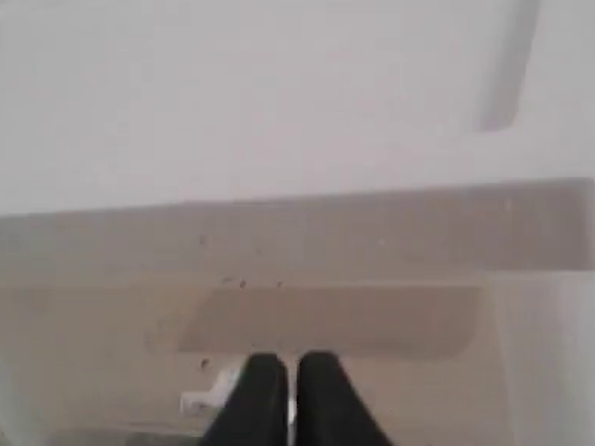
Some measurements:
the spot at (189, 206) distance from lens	6.1 inches.
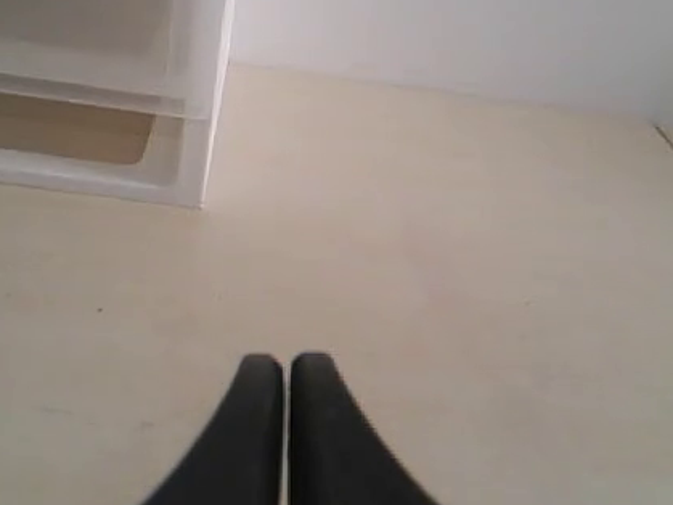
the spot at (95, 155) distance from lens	18.7 inches.
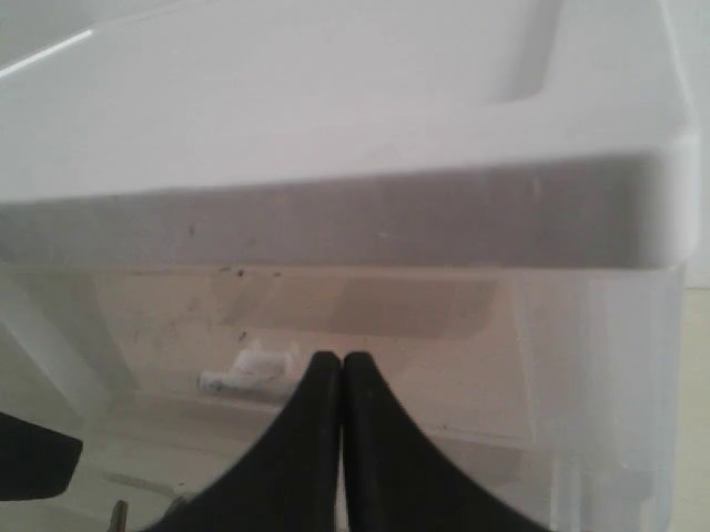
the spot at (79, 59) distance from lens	11.6 inches.
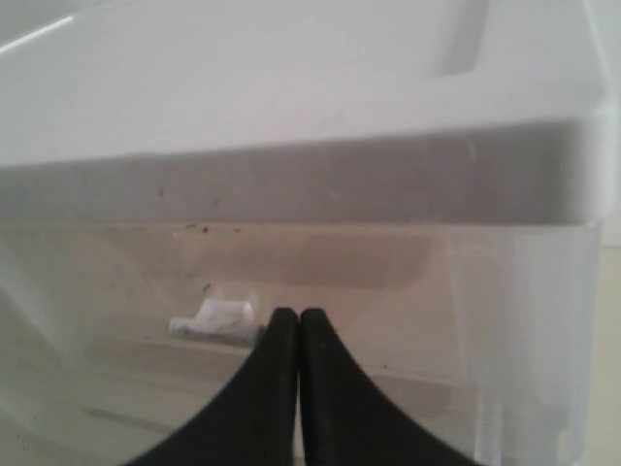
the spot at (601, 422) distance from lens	9.9 inches.
